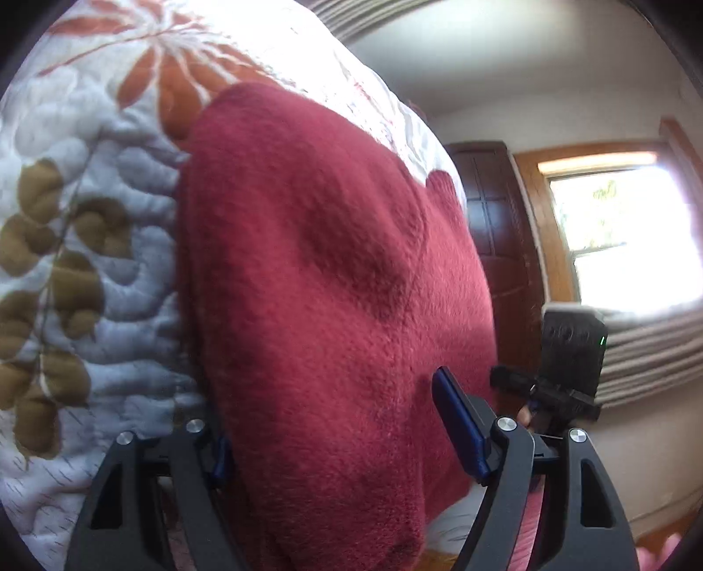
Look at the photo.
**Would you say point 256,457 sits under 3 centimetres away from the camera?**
no

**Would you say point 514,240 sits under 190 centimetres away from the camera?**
yes

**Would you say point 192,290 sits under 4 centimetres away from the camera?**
no

